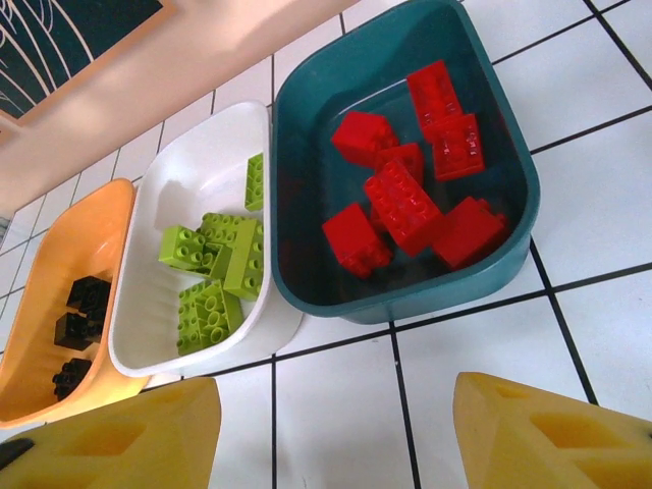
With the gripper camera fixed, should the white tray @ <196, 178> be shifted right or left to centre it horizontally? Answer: right
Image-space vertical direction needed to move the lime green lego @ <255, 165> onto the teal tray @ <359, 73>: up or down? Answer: up
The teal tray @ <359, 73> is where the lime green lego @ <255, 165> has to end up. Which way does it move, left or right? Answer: right
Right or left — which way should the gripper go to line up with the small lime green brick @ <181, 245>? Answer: left
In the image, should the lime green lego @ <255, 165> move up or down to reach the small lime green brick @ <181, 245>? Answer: down
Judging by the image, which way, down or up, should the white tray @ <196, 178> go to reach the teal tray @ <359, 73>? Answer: up
